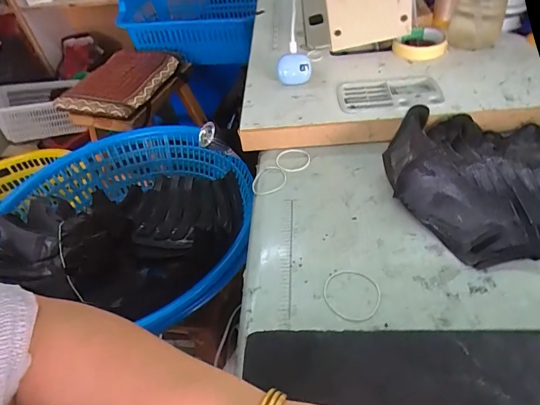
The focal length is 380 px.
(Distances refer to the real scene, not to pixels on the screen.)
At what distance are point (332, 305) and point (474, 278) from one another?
145 mm

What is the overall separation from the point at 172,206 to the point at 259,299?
552mm

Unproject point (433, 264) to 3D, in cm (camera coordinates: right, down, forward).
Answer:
(17.1, 6.5, 40.0)

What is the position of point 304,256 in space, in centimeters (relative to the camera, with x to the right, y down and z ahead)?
(3.8, 5.9, 42.3)

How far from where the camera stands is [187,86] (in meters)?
1.235

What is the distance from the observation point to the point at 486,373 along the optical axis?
29.3cm

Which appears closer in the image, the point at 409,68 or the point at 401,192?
the point at 401,192

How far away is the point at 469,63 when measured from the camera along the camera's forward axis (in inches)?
22.87

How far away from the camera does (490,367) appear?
296 mm

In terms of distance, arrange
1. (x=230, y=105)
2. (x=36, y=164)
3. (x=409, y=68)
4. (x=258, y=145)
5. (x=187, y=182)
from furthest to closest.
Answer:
1. (x=36, y=164)
2. (x=187, y=182)
3. (x=230, y=105)
4. (x=409, y=68)
5. (x=258, y=145)

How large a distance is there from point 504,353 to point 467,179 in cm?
17.8

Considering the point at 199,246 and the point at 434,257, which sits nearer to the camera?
the point at 434,257

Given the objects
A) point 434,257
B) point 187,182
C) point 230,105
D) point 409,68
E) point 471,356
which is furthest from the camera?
point 187,182

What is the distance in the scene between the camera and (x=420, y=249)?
0.415 meters

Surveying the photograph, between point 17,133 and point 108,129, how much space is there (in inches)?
21.25

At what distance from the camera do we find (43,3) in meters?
1.668

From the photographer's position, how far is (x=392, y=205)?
462 mm

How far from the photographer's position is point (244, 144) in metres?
0.544

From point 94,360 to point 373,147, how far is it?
1.394 feet

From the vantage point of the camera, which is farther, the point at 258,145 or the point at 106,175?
the point at 106,175

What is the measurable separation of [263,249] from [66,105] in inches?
38.33

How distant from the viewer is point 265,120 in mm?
539

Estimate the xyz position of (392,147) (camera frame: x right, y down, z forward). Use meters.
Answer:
(0.163, -0.073, 0.507)
